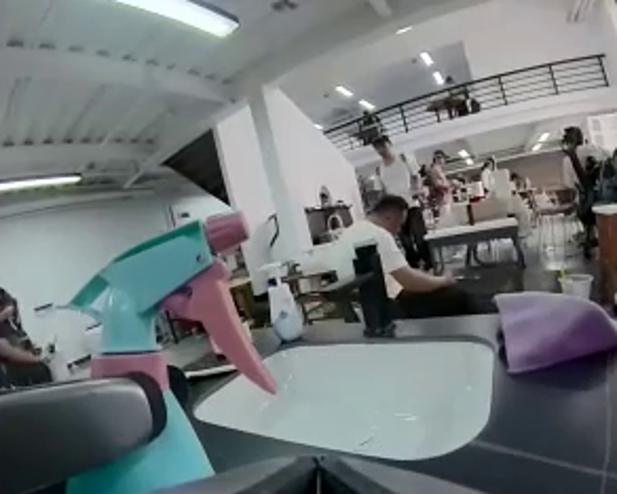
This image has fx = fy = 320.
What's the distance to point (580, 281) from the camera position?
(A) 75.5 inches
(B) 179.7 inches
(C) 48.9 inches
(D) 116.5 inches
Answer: A
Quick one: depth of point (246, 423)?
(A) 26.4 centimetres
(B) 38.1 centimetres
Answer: B
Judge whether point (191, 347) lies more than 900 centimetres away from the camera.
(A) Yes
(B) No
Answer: B
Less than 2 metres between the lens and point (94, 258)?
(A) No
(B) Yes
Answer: A
